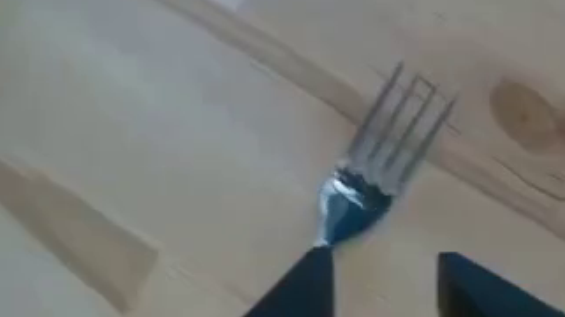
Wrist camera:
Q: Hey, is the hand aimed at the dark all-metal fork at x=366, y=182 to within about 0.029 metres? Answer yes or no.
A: yes
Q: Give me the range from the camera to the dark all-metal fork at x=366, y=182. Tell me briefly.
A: Estimated at 0.203 metres.
